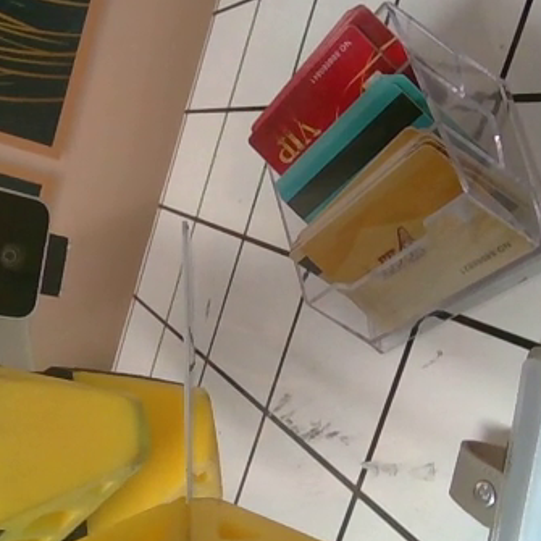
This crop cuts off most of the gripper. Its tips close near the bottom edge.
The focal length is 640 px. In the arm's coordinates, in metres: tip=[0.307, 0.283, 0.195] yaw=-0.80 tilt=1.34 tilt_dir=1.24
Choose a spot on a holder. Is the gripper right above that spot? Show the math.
Holder: pixel (488, 236)
Going straight down, the gripper lands: right of the picture
Offset right in the picture ≈ -0.036 m
Offset up in the picture ≈ 0.137 m
Picture right, in the arm's axes = (cos(yaw), sin(yaw)) = (cos(-0.80), sin(-0.80)) = (0.697, -0.717)
Picture up, in the arm's axes = (-sin(yaw), cos(yaw)) = (0.717, 0.697)
Move = offset right × picture right + offset up × picture up = -0.036 × (0.697, -0.717) + 0.137 × (0.717, 0.697) = (0.073, 0.121) m
New position = tip + move = (0.307, 0.283) + (0.073, 0.121) = (0.380, 0.404) m
Length of the move = √(0.073² + 0.121²) = 0.141 m
Lined up (within 0.02 m)? 0.141 ≥ 0.02, so no
